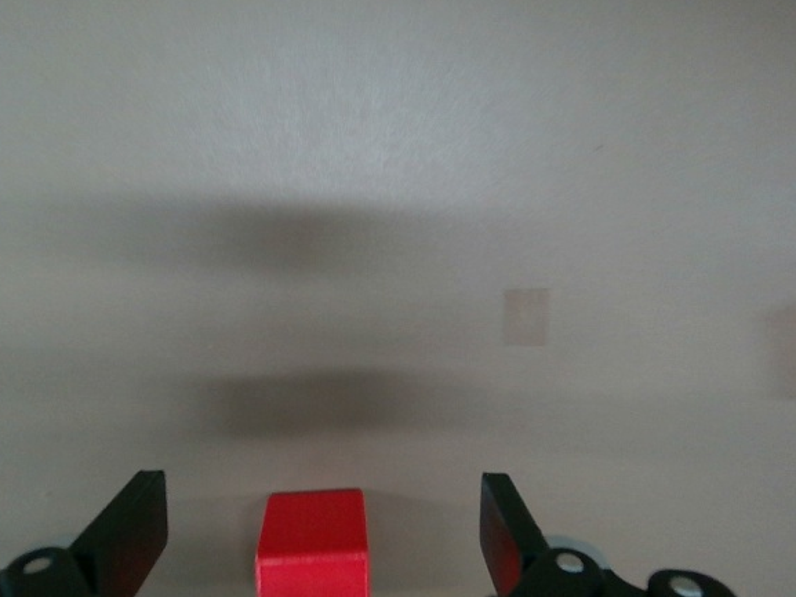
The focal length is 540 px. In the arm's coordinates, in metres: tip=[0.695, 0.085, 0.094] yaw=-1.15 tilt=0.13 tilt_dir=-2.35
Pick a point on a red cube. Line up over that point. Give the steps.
Red cube: at (312, 545)
Spot straight below the gripper: (327, 364)
Offset right in the image ≈ -0.009 m
Offset up in the image ≈ -0.069 m
Image right, in the arm's axes = (cos(yaw), sin(yaw)) = (cos(-1.15), sin(-1.15)) = (0.408, -0.913)
Image up, in the arm's axes = (-sin(yaw), cos(yaw)) = (0.913, 0.408)
Move = offset right × image right + offset up × image up = -0.009 × (0.408, -0.913) + (-0.069) × (0.913, 0.408) = (-0.067, -0.020) m
Goal = tip + move = (0.695, 0.085) + (-0.067, -0.020) = (0.628, 0.065) m
Length of the move = √((-0.067)² + (-0.020)²) = 0.070 m
Already lined up (within 0.02 m)? 0.070 ≥ 0.02, so no
